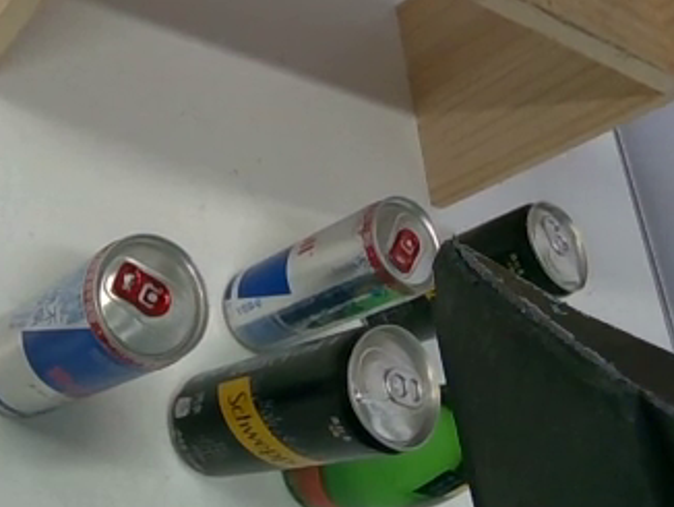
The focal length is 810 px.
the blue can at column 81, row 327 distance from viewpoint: 30 cm.
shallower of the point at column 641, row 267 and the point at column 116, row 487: The point at column 116, row 487.
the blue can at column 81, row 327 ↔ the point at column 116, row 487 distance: 15 cm.
